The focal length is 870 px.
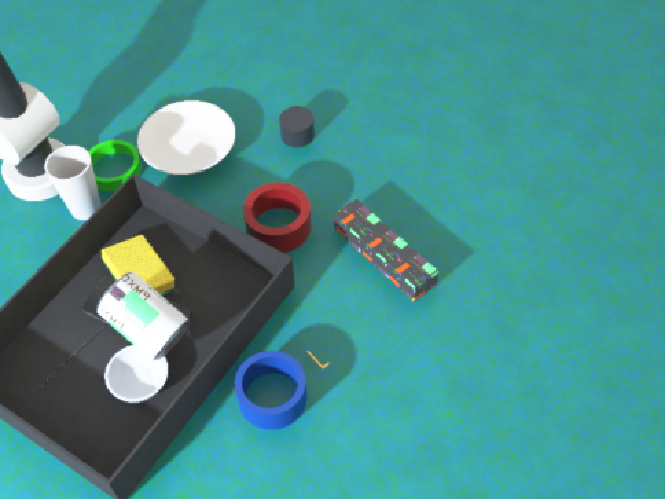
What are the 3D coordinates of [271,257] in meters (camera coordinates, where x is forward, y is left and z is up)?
(1.272, 0.090, -0.012)

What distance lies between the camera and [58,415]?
1186mm

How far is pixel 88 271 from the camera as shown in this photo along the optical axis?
4.346 ft

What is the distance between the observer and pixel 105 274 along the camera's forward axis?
4.335ft

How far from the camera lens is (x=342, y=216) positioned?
4.370ft

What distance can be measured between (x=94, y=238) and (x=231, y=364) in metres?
0.30

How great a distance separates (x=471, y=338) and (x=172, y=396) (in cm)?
43.2

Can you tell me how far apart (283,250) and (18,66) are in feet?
2.17

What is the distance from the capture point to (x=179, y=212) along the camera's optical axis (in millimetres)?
1339

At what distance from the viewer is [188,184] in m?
1.42

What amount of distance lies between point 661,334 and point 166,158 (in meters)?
0.82

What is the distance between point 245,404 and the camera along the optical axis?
3.748ft

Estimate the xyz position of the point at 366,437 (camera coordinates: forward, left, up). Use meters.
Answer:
(1.164, -0.045, -0.252)

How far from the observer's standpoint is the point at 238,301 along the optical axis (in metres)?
1.29

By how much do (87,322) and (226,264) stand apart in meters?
0.22

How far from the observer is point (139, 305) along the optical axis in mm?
1152

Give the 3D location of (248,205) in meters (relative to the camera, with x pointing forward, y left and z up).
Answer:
(1.336, 0.130, 0.068)
